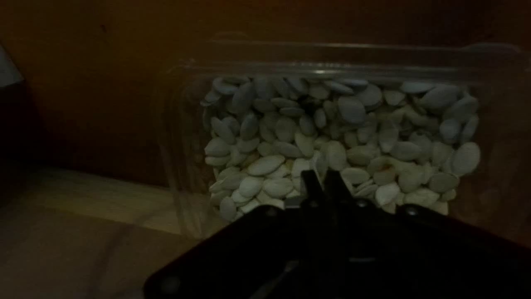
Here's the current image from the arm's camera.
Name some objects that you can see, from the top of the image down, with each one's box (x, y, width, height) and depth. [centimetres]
1. clear plastic container: [155, 41, 376, 204]; 20.3 cm
2. white pumpkin seed: [212, 77, 26, 18]; 17.5 cm
3. white pumpkin seed: [323, 80, 31, 15]; 16.7 cm
4. white pumpkin seed: [228, 82, 28, 32]; 17.4 cm
5. white pumpkin seed: [309, 83, 21, 17]; 17.0 cm
6. white pumpkin seed: [383, 90, 22, 16]; 16.4 cm
7. white pumpkin seed: [337, 96, 28, 29]; 16.7 cm
8. white pumpkin seed: [314, 108, 12, 21]; 17.5 cm
9. white pumpkin seed: [460, 114, 19, 30]; 16.5 cm
10. white pumpkin seed: [275, 116, 22, 26]; 18.1 cm
11. white pumpkin seed: [211, 117, 25, 28]; 18.3 cm
12. white pumpkin seed: [326, 141, 21, 30]; 18.0 cm
13. white pumpkin seed: [273, 141, 29, 17]; 18.5 cm
14. white pumpkin seed: [451, 142, 30, 34]; 16.9 cm
15. white pumpkin seed: [390, 142, 31, 19]; 17.2 cm
16. white pumpkin seed: [248, 155, 37, 21]; 19.2 cm
17. white pumpkin seed: [341, 167, 29, 18]; 18.2 cm
18. white pumpkin seed: [263, 178, 31, 21]; 19.4 cm
19. white pumpkin seed: [375, 182, 25, 24]; 18.1 cm
20. white pumpkin seed: [219, 196, 17, 25]; 20.5 cm

